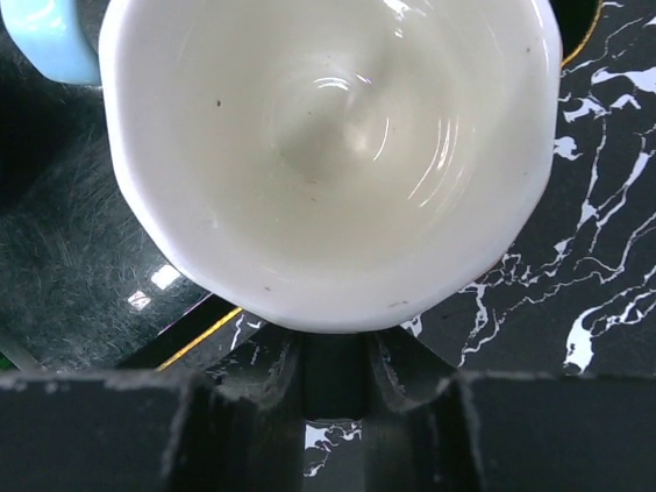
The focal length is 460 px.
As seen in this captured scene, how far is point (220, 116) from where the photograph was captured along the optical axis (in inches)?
4.25

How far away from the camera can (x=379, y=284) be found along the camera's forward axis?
0.097 m

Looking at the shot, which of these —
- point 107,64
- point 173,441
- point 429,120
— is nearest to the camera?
point 173,441

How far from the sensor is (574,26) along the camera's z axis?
0.179m

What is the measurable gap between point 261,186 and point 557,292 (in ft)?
0.577

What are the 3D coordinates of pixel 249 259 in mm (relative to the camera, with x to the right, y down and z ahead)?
(-16, 3, 96)

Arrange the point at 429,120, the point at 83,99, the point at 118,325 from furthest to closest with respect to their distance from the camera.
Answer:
the point at 118,325
the point at 83,99
the point at 429,120

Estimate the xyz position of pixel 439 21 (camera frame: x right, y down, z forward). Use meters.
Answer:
(0.026, -0.053, 0.106)

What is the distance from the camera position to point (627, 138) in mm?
208

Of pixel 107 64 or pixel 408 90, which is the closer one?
pixel 107 64

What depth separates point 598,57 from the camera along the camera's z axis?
0.199 metres

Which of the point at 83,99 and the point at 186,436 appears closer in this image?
the point at 186,436

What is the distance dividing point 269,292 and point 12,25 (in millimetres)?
75

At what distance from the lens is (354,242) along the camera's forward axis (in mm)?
106

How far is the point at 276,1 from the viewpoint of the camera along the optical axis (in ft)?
0.346

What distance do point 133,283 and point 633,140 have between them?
243mm

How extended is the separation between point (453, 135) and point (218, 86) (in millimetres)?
58

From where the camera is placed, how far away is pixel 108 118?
83 millimetres

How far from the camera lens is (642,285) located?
0.225 meters

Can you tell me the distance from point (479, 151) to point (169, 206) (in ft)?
0.225

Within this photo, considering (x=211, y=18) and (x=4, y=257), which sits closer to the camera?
(x=211, y=18)

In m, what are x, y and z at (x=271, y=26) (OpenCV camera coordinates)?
(-0.014, -0.054, 0.110)

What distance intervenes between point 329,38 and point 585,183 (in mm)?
154
